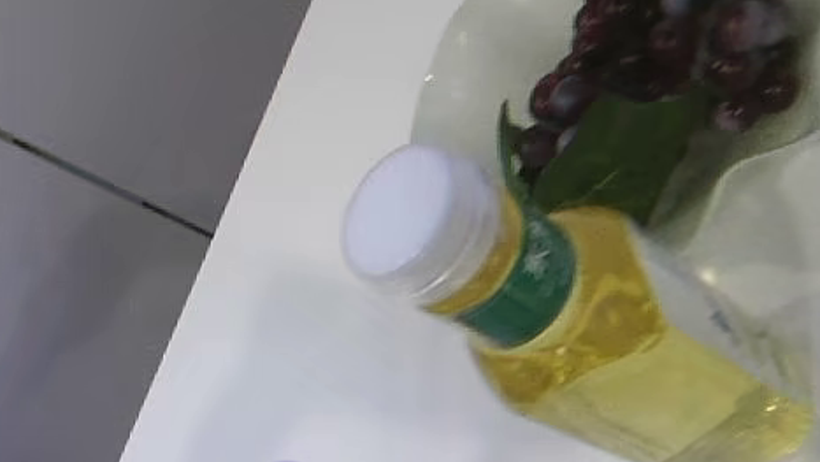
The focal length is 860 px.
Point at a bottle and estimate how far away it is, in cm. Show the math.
Position in the image: (601, 339)
Opposite edges: (508, 405), (640, 239)
Size in the image = sqrt((640 - 508)^2 + (405 - 239)^2) = 212 px
Real size ≈ 6.6 cm
Depth = focal length * real size / size in the image = 860 * 6.6 / 212 = 26.8 cm
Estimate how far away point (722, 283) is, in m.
0.373
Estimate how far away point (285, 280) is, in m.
0.627
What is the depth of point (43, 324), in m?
1.093
